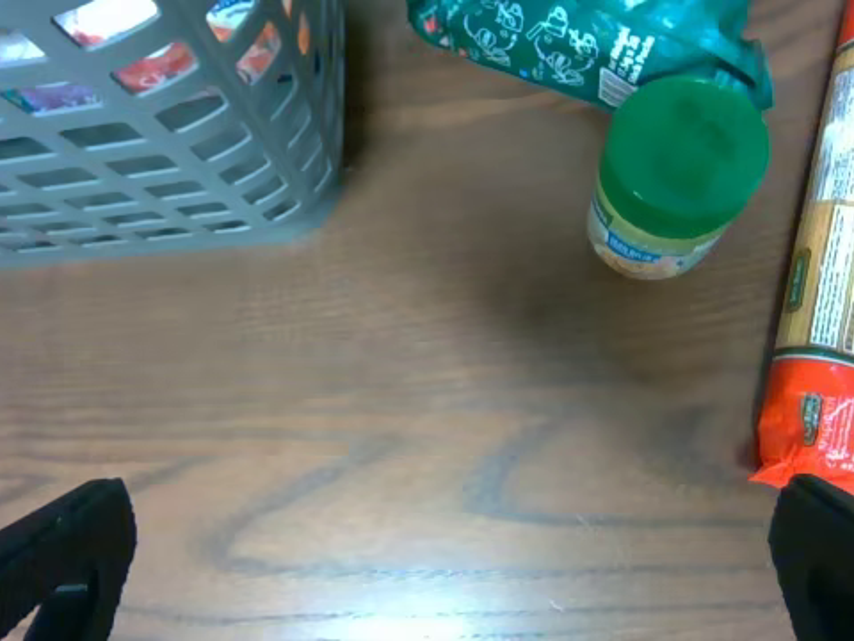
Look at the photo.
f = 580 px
Would a 0.09 m gap between the fingers be wide enough for the green-lidded jar? (yes/no)

yes

Tell me which way the teal packet should move sideways to be centred in the frame.

left

Which direction must the green-lidded jar be moved, horizontally, to be centred in the photograph?

left

with the teal packet as reference, is the green-lidded jar up or down in the image

down

